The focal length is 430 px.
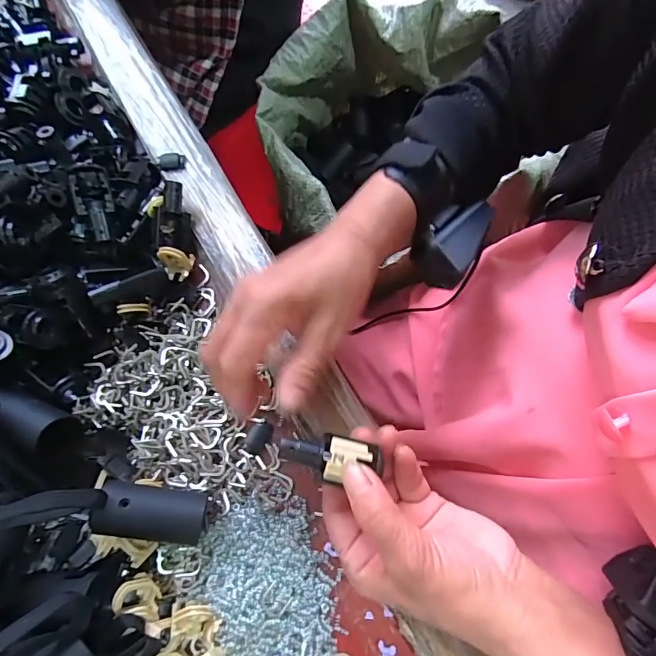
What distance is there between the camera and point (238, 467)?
0.292m

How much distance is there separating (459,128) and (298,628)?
1.085ft

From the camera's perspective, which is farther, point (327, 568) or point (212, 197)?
point (212, 197)

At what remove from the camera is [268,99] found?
507 millimetres

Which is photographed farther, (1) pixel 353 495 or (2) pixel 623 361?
(1) pixel 353 495

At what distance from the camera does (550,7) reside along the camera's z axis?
0.869 ft

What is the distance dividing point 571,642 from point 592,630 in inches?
0.65

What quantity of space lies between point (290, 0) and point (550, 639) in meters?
0.678

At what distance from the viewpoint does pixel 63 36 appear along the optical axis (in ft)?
1.366

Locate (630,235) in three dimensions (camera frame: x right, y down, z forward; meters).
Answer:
(0.129, -0.038, 0.183)

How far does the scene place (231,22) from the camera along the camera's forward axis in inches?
20.18

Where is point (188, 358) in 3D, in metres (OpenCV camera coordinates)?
(-0.102, 0.024, 0.314)

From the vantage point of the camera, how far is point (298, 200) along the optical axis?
48.9 cm

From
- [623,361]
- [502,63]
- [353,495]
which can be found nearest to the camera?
[623,361]

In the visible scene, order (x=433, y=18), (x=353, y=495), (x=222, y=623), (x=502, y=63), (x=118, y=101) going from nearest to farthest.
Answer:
(x=353, y=495)
(x=222, y=623)
(x=502, y=63)
(x=118, y=101)
(x=433, y=18)

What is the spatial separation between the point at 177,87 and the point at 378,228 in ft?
1.417

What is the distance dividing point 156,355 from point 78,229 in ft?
0.370

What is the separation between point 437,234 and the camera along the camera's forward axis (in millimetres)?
278

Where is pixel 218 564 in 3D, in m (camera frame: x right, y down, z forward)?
(-0.070, 0.153, 0.264)

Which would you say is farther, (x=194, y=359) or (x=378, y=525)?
(x=194, y=359)

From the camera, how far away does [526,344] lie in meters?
0.285

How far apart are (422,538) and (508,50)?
29.4cm

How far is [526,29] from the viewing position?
0.276m
